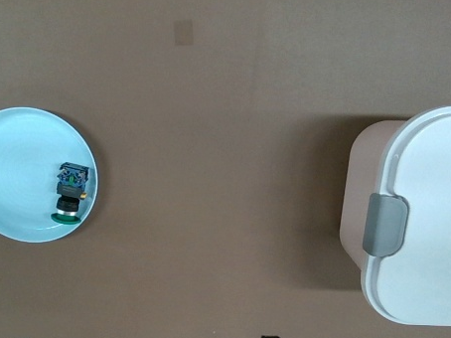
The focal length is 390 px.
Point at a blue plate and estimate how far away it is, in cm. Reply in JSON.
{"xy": [1, 175], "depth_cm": 53.0}
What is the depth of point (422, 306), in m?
0.413
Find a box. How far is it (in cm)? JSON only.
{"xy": [434, 225], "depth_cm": 38.8}
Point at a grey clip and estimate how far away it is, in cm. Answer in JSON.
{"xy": [384, 227], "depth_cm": 38.7}
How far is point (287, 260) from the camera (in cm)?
56.3
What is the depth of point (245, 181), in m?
0.531
